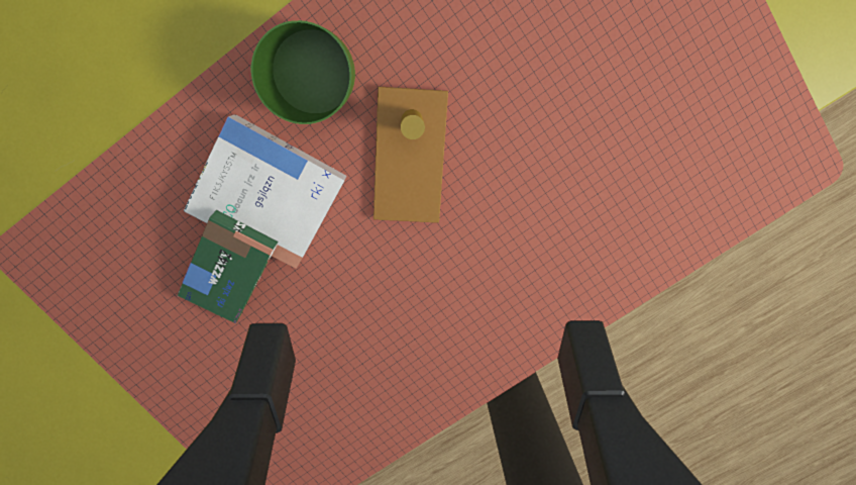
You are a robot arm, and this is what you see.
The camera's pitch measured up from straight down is 18 degrees.
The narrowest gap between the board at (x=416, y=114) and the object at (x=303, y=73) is 17 mm.
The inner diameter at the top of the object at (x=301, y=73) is 63 mm.
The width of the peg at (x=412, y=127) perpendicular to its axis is 16 mm.
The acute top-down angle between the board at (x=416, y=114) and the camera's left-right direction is 86 degrees.
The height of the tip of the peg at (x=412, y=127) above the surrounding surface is 49 mm.
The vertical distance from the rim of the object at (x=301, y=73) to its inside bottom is 51 mm.
